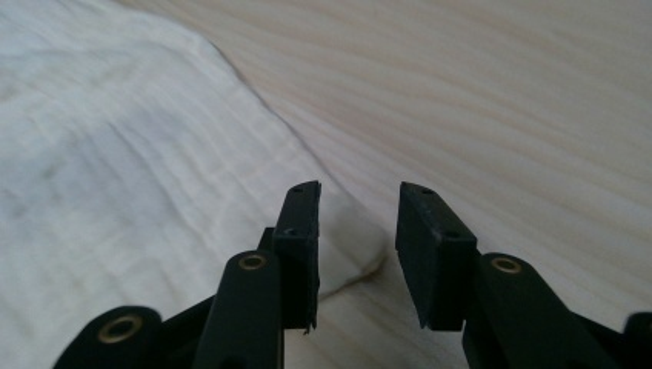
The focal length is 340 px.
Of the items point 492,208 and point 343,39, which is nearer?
point 492,208

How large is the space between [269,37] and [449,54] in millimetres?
88

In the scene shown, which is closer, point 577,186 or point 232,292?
point 232,292

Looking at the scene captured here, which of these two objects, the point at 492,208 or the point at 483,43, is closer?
the point at 492,208

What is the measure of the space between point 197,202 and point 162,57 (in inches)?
3.17

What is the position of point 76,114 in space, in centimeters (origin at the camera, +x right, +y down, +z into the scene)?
(-11.1, -3.1, 14.8)

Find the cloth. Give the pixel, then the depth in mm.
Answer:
[140,176], 135 mm

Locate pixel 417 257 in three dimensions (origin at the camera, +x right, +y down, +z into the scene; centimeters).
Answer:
(2.2, 1.8, 8.1)

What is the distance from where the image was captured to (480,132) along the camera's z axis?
0.141m

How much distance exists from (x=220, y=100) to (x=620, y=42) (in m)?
0.192

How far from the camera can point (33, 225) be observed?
127 mm

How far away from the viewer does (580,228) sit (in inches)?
4.85

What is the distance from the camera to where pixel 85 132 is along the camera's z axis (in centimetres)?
14.4

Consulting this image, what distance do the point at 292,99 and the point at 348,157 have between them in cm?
3.8

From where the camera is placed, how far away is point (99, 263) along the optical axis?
12.1cm

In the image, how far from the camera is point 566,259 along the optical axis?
119 millimetres

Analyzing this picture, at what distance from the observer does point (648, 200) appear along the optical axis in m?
0.127

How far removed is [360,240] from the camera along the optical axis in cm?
12.3
